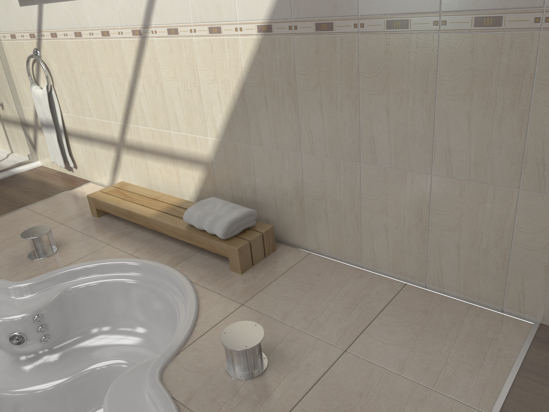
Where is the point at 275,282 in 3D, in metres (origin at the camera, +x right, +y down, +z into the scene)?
(0.01, 0.34, 2.12)

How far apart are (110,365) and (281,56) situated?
1.66 metres

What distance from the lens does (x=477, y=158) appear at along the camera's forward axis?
5.41ft

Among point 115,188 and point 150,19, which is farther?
point 115,188

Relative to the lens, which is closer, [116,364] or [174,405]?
[174,405]

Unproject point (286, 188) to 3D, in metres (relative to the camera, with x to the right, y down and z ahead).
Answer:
(0.06, -0.09, 2.29)

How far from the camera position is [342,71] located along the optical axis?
1854mm

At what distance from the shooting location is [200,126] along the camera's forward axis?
2.52 m

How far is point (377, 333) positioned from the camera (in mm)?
1753

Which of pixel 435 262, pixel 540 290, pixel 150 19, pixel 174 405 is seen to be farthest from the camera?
pixel 150 19

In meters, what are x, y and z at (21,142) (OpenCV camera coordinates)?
(-2.07, -0.52, 3.89)

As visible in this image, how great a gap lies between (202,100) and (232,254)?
2.68ft

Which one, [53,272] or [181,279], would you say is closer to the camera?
[181,279]

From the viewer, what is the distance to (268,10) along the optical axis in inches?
77.5

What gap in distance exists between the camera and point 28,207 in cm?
319

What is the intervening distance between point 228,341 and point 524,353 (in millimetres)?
997

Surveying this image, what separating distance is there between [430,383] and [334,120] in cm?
105

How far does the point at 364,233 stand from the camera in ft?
6.85

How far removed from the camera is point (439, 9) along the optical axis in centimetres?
154

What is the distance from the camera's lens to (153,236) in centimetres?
263

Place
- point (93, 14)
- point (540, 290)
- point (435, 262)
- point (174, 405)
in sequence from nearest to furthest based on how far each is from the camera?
1. point (174, 405)
2. point (540, 290)
3. point (435, 262)
4. point (93, 14)

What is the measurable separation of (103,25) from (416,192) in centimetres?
202

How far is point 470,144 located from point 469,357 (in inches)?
28.6
